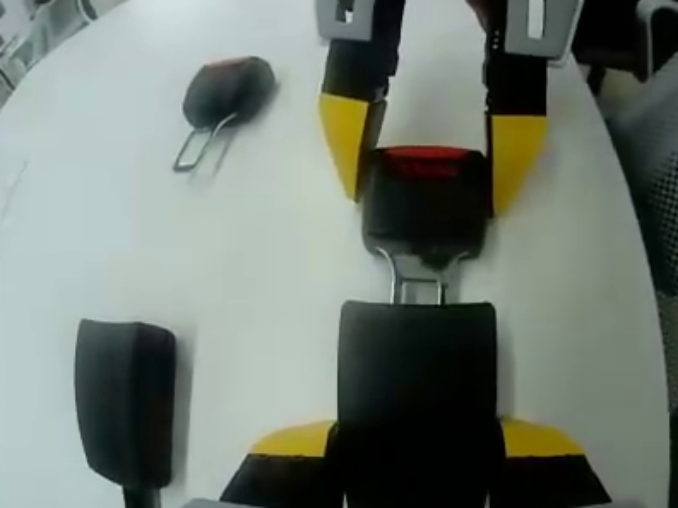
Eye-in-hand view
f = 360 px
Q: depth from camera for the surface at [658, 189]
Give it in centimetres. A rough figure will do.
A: The depth is 13 cm.
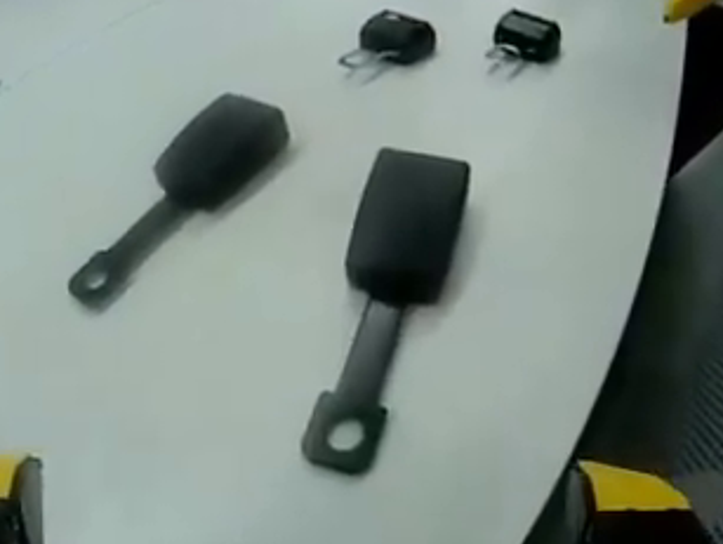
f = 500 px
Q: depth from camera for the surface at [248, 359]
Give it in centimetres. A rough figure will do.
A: The depth is 21 cm.
